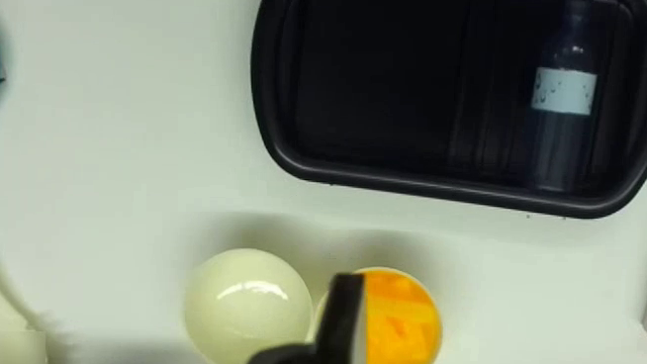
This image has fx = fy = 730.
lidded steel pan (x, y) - Not visible
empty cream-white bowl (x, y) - (247, 307)
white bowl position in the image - (401, 326)
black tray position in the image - (376, 70)
